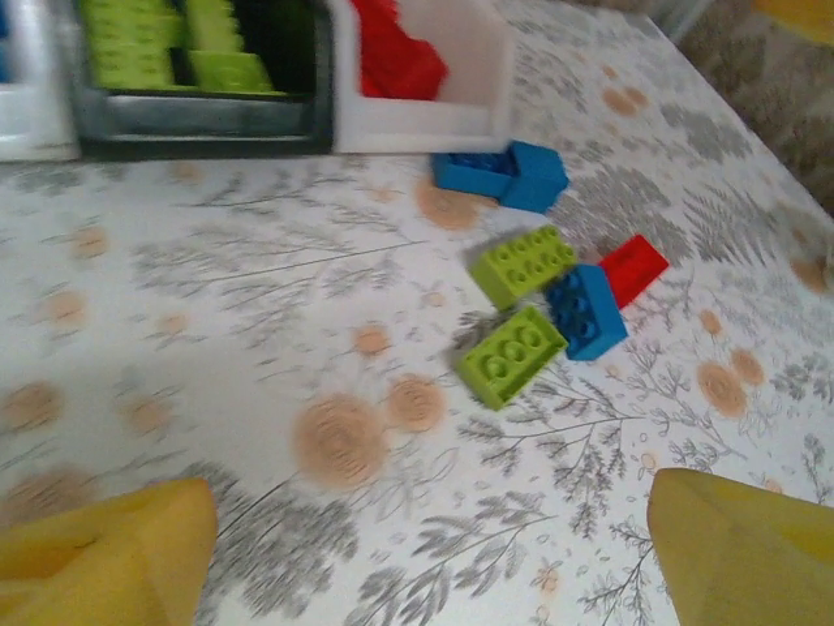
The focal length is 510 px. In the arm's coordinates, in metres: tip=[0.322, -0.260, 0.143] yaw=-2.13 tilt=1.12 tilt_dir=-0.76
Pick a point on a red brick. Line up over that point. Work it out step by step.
Red brick: at (635, 269)
Where the gripper would land: (306, 589)
Gap right in the picture ≈ 0.185 m
Gap up in the picture ≈ 0.188 m
Picture right, in the arm's axes = (cos(yaw), sin(yaw)) = (cos(-2.13), sin(-2.13)) = (-0.531, -0.848)
Picture up, in the arm's axes = (-sin(yaw), cos(yaw)) = (0.848, -0.531)
Move = gap right × picture right + gap up × picture up = 0.185 × (-0.531, -0.848) + 0.188 × (0.848, -0.531) = (0.061, -0.257) m
Target = tip + move = (0.322, -0.260) + (0.061, -0.257) = (0.383, -0.517) m
Distance to move = √(0.061² + (-0.257)²) = 0.264 m
Lined up before the move (within 0.02 m)? 0.264 ≥ 0.02, so no
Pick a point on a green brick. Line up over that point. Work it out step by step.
Green brick: at (524, 264)
Where the gripper would land: (306, 589)
Gap right in the picture ≈ 0.101 m
Gap up in the picture ≈ 0.168 m
Picture right, in the arm's axes = (cos(yaw), sin(yaw)) = (cos(-2.13), sin(-2.13)) = (-0.531, -0.848)
Picture up, in the arm's axes = (-sin(yaw), cos(yaw)) = (0.848, -0.531)
Move = gap right × picture right + gap up × picture up = 0.101 × (-0.531, -0.848) + 0.168 × (0.848, -0.531) = (0.089, -0.175) m
Target = tip + move = (0.322, -0.260) + (0.089, -0.175) = (0.411, -0.435) m
Distance to move = √(0.089² + (-0.175)²) = 0.196 m
Lined up before the move (within 0.02 m)? 0.196 ≥ 0.02, so no
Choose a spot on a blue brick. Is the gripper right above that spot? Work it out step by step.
Blue brick: at (587, 311)
Where the gripper would land: (306, 589)
Gap right in the picture ≈ 0.134 m
Gap up in the picture ≈ 0.139 m
Picture right, in the arm's axes = (cos(yaw), sin(yaw)) = (cos(-2.13), sin(-2.13)) = (-0.531, -0.848)
Picture up, in the arm's axes = (-sin(yaw), cos(yaw)) = (0.848, -0.531)
Move = gap right × picture right + gap up × picture up = 0.134 × (-0.531, -0.848) + 0.139 × (0.848, -0.531) = (0.047, -0.187) m
Target = tip + move = (0.322, -0.260) + (0.047, -0.187) = (0.369, -0.447) m
Distance to move = √(0.047² + (-0.187)²) = 0.193 m
Lined up (within 0.02 m)? 0.193 ≥ 0.02, so no
